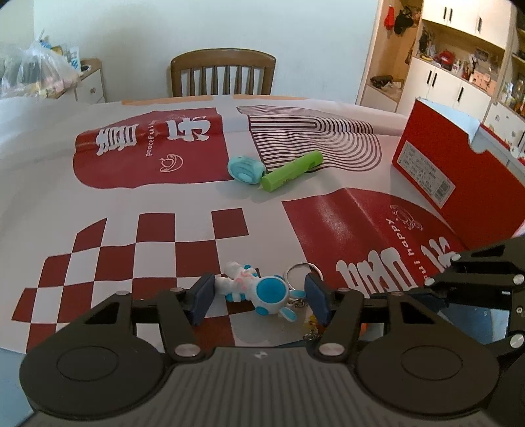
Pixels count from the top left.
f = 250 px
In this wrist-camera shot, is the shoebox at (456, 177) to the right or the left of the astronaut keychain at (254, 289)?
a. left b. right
b.

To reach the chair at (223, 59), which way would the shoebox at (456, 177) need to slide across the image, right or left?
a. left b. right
a.

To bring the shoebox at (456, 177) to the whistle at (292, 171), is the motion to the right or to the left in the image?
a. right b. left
b.

